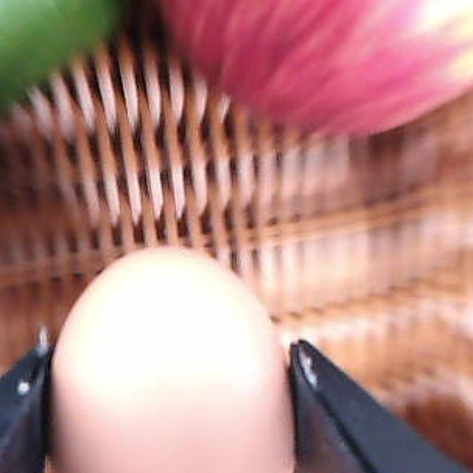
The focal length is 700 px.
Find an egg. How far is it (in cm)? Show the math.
Pixel: (173, 442)
Edge pixels: (52, 409), (291, 409)
Apparent size = 291 - 52 = 239 px
Physical size: about 3.9 cm
Depth = focal length * physical size / apparent size = 700 * 3.9 / 239 = 11.4 cm
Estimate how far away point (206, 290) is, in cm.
11.7
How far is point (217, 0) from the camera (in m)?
0.120
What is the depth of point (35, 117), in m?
0.180
